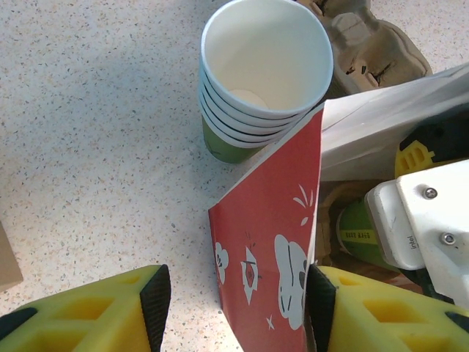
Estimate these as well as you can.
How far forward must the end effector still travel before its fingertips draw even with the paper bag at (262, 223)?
~3 cm
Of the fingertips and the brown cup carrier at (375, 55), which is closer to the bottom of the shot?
the fingertips
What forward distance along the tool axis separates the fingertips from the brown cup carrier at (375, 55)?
~29 cm
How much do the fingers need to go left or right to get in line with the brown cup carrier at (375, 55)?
16 cm right
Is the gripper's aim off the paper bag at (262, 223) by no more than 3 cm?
yep
